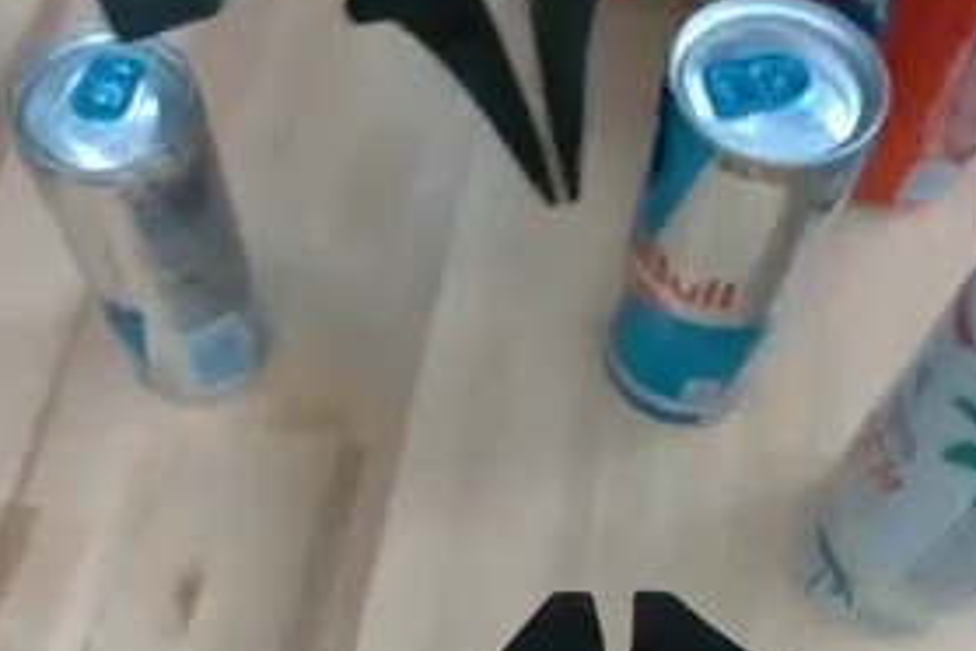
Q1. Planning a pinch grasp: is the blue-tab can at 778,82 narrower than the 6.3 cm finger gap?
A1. Yes

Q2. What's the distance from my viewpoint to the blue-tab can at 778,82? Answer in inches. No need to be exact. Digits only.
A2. 10

